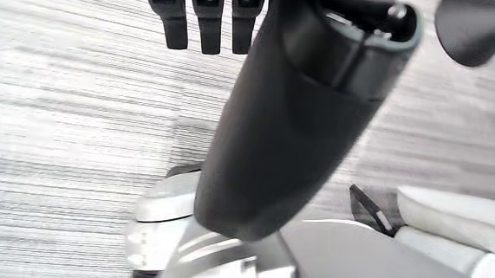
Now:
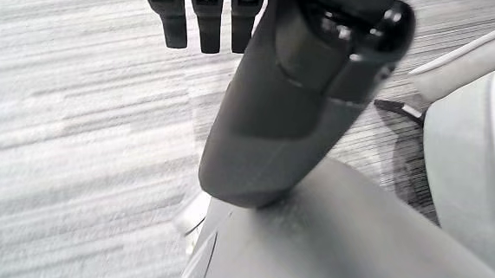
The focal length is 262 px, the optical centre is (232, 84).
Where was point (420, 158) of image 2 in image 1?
hidden
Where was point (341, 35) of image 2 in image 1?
moved
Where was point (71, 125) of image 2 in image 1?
[46, 98]
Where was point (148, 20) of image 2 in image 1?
hidden
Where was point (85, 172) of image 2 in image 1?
[43, 154]
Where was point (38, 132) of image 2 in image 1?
[8, 92]
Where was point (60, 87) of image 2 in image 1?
[48, 52]
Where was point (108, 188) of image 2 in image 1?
[62, 179]
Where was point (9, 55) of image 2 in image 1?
out of view
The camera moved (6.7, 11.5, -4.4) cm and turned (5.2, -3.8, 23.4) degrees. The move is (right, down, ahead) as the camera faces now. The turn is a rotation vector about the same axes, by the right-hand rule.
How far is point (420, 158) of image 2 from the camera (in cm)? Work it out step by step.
Match in image 1: hidden, so can't triangulate
Estimated depth ≈ 60.6 cm
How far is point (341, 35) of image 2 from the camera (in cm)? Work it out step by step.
Match in image 1: it moved, so can't triangulate
Estimated depth ≈ 5.3 cm
